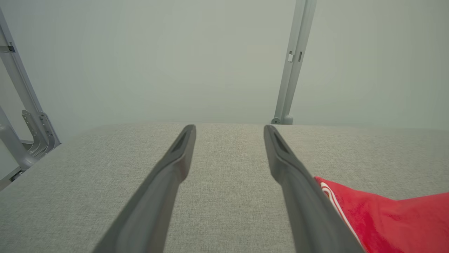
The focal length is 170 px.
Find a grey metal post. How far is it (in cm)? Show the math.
Position in the image: (293, 63)
Edge pixels: (284, 60), (302, 63)
Span in pixels = sqrt((302 - 284)^2 + (63 - 60)^2) = 18 px
Real span ≈ 6.8 cm
Depth = focal length * real span / span in pixels = 170 * 6.8 / 18 = 64.2 cm
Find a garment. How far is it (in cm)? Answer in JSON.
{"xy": [386, 218], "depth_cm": 17.4}
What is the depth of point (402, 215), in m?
0.177
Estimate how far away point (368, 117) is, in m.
0.739
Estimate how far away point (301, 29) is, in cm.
57.5
